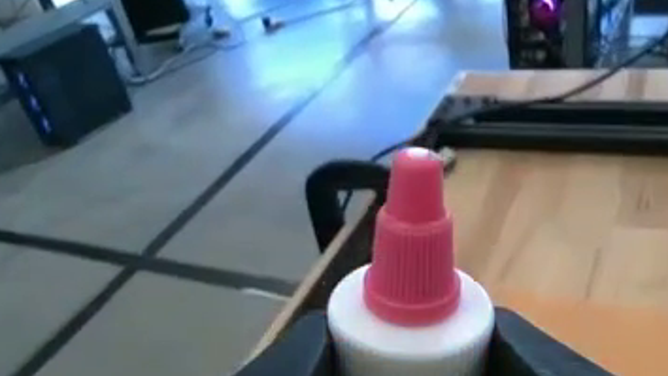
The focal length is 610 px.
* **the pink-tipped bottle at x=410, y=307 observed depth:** 9.1 cm.
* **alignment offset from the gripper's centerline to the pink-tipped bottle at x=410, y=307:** 0.2 cm to the left, then 1.4 cm up.
